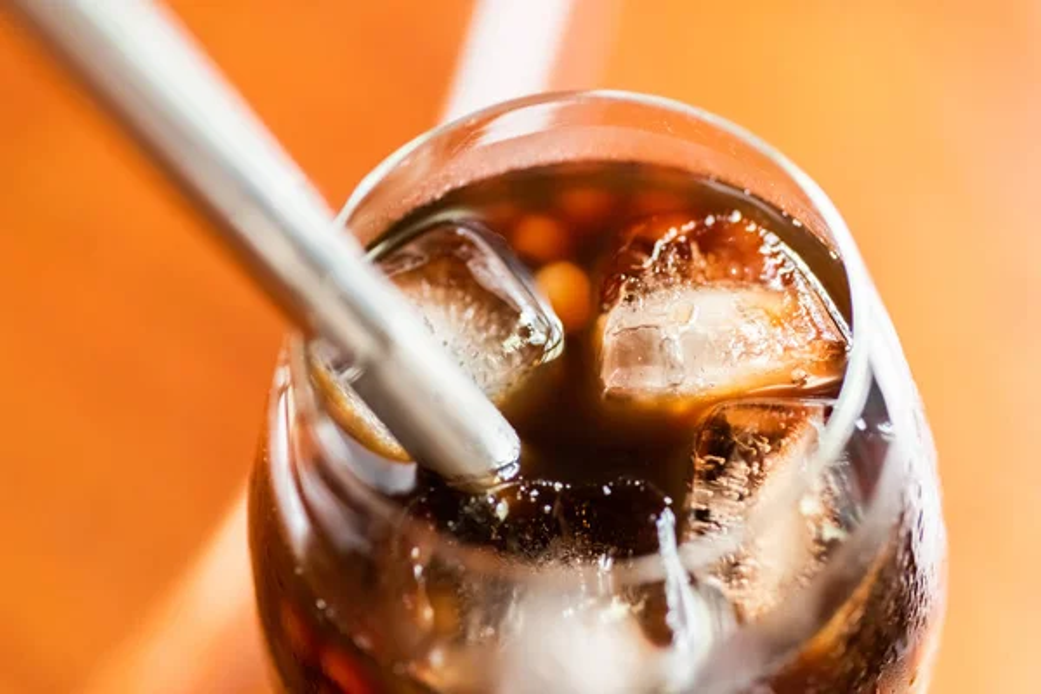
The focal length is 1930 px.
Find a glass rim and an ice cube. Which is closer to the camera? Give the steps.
Glass rim: pixel (828, 434), depth: about 20.6 cm
Ice cube: pixel (712, 313), depth: about 23.5 cm
Depths: 20.6 < 23.5
Answer: glass rim
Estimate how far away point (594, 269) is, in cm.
24.1
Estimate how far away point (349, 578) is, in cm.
20.8
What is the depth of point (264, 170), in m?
0.172
